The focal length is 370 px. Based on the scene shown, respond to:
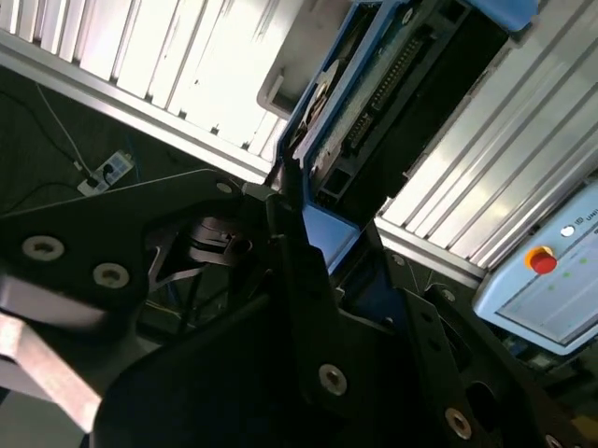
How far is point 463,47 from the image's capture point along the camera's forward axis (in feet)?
0.305

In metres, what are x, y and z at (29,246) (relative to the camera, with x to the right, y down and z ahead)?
(-0.046, 0.004, 0.063)

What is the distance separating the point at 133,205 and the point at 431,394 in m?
0.075

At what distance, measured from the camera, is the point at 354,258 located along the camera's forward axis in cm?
13.7

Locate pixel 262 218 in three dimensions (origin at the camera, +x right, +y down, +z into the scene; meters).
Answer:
(-0.010, -0.001, 0.111)

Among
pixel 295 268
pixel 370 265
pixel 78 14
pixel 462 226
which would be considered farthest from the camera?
pixel 462 226

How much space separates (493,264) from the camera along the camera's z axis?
1.792 feet

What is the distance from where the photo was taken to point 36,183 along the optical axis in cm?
135.2

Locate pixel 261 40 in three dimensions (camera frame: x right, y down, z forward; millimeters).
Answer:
(-38, -191, 386)

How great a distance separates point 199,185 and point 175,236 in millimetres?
16

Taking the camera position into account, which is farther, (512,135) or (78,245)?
(512,135)

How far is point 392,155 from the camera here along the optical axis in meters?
0.109

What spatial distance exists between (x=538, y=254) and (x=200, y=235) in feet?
1.718

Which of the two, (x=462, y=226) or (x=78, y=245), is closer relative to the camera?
(x=78, y=245)

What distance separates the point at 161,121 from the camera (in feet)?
1.407

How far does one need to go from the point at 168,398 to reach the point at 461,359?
0.259ft

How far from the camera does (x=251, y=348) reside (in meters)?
0.071

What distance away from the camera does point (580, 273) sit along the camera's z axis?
0.517 metres

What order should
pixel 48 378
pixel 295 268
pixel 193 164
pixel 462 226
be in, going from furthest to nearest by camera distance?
pixel 193 164
pixel 462 226
pixel 295 268
pixel 48 378

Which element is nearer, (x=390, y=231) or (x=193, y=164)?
(x=390, y=231)

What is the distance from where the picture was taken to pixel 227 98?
1.369 ft

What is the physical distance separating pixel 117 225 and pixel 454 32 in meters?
0.092

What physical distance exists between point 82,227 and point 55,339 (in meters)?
0.022
